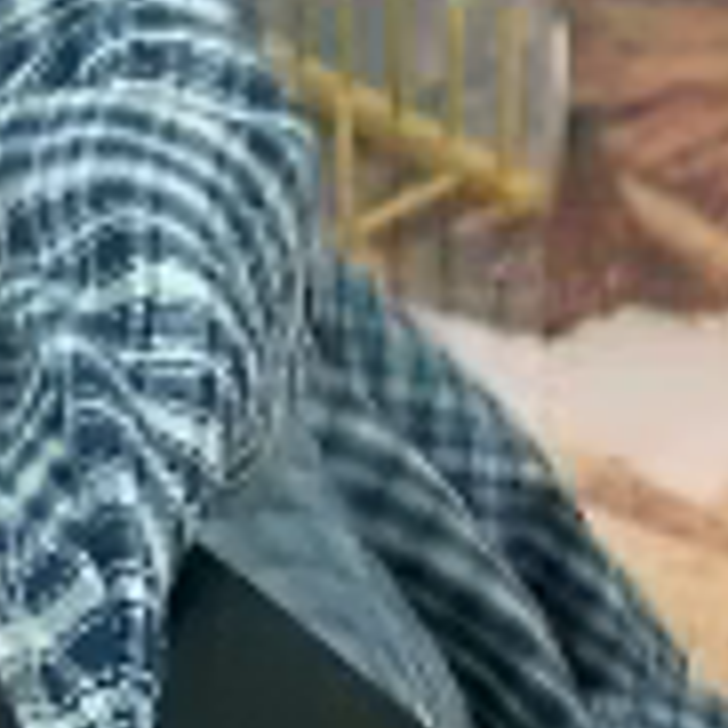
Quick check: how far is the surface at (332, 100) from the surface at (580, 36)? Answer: 16.0 cm
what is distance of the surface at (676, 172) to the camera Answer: 96.7 cm
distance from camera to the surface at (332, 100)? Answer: 103.6 cm
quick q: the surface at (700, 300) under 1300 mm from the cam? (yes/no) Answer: Yes
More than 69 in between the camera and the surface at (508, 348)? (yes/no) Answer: No
